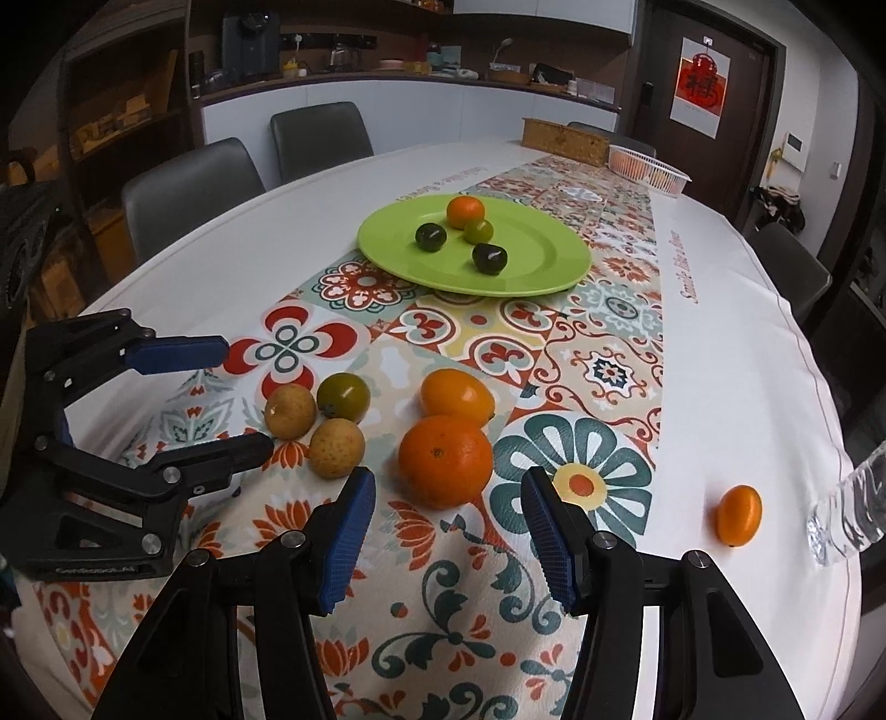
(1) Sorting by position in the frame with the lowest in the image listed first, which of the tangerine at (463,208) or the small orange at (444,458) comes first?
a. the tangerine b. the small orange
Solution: b. the small orange
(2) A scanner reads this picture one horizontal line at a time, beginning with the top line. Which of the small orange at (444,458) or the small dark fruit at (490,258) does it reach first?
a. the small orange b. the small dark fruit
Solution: b. the small dark fruit
